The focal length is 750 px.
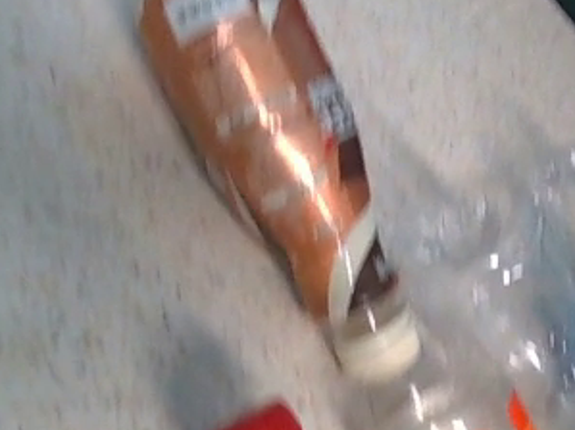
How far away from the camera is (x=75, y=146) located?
0.266 metres

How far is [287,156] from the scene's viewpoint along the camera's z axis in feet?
0.846

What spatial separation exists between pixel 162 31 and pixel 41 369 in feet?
0.386

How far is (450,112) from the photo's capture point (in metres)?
0.414

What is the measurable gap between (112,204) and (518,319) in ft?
0.510

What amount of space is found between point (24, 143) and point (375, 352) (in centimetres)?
14.5

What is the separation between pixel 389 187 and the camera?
1.176 ft

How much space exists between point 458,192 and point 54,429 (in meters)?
0.241

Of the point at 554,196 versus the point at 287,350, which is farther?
the point at 554,196

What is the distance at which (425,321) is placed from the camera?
0.289 metres

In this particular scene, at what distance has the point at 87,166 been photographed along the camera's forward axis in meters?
0.266

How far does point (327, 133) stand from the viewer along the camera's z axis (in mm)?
261

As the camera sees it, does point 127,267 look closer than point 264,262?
Yes

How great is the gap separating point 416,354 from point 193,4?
0.151 metres

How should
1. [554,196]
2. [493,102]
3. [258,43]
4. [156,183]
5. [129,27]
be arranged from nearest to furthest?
[258,43] → [156,183] → [129,27] → [554,196] → [493,102]

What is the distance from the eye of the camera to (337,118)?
26.7 cm

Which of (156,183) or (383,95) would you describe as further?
(383,95)

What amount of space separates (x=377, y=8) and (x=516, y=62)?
122 mm

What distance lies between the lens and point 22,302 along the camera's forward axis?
0.768 ft

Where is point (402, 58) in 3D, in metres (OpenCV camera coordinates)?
(0.063, -0.084, 0.405)

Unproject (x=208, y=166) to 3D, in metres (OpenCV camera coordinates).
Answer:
(-0.029, -0.018, 0.276)

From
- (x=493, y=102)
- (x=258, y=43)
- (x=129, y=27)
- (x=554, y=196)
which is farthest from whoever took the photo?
(x=493, y=102)

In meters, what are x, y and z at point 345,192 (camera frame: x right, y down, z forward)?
(0.021, -0.008, 0.267)
